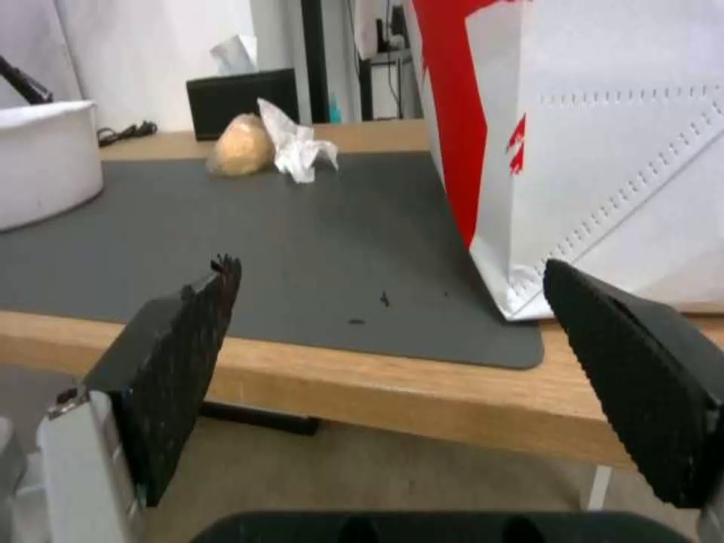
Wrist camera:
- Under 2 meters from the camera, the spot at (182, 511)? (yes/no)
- Yes.
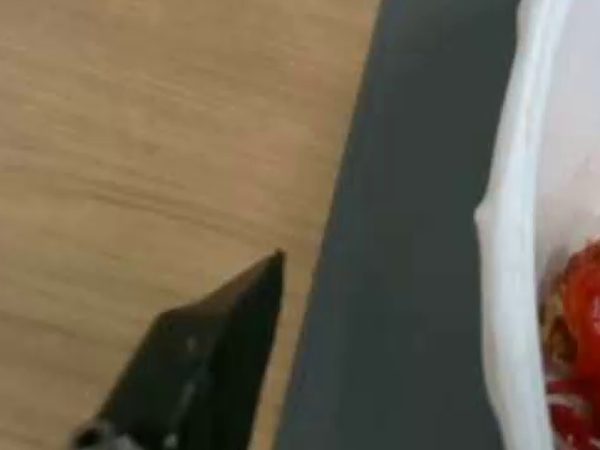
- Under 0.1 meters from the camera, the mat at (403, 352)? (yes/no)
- No.
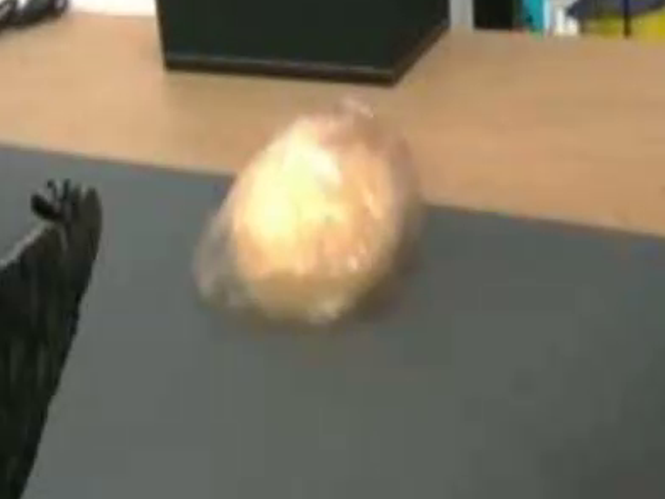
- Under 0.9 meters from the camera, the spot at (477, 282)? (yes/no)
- Yes.
